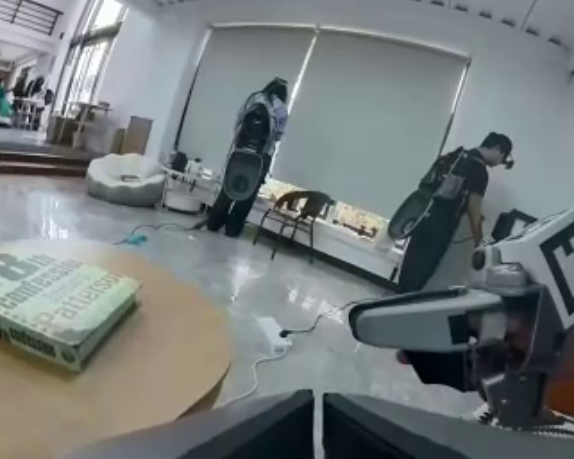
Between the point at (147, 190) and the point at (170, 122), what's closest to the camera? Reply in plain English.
Between the point at (147, 190) and the point at (170, 122), the one more in the foreground is the point at (147, 190).
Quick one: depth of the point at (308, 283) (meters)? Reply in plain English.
Looking through the camera, the point at (308, 283) is about 2.06 m away.
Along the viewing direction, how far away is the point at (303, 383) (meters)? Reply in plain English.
From the lens, the point at (303, 383) is about 0.94 m away.
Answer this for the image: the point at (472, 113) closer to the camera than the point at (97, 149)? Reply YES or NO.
YES
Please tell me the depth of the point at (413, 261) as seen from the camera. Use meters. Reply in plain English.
Judging by eye, the point at (413, 261) is 2.25 m from the camera.
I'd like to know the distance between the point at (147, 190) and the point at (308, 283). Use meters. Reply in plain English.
The real-world distance between the point at (147, 190) and the point at (308, 283) is approximately 1.98 m.
